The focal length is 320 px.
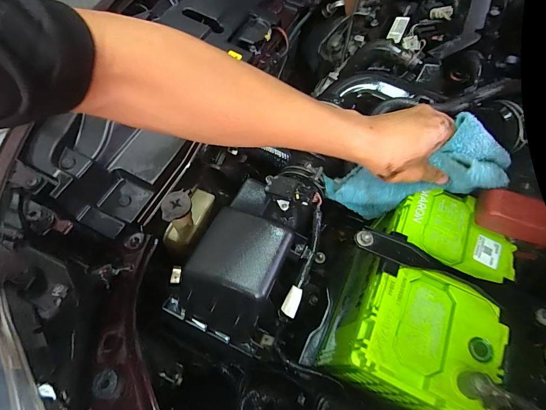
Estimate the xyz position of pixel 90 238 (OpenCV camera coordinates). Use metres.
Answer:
(-0.248, 0.046, 0.431)

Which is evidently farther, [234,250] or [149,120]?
[234,250]

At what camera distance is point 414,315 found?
30.5cm

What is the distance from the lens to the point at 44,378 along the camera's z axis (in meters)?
0.281

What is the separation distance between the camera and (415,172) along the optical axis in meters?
0.327

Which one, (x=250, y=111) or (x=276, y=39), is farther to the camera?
(x=276, y=39)

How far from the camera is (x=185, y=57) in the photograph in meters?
0.240

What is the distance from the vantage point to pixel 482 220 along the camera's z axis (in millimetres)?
336

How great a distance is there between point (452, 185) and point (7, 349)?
0.481 metres

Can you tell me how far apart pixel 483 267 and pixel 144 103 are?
0.361 metres

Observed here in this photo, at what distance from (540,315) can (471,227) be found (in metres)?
0.102

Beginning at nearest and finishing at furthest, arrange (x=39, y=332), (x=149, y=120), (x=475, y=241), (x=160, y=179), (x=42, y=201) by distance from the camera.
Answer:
(x=149, y=120)
(x=39, y=332)
(x=475, y=241)
(x=42, y=201)
(x=160, y=179)

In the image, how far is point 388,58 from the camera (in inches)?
17.62

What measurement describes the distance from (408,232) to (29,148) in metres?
0.472

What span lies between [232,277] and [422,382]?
0.202 metres

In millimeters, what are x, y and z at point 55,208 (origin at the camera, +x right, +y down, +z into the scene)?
(-272, 4, 396)

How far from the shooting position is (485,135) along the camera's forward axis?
0.327 meters

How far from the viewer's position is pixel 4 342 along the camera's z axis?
0.298 m

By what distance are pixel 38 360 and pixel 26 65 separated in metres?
0.258

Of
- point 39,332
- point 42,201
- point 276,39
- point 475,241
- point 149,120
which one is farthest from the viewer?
point 276,39

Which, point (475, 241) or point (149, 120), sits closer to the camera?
point (149, 120)

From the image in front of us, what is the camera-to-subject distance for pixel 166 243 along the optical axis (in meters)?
0.531

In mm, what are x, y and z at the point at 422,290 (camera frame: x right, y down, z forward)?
(149, 86, 317)
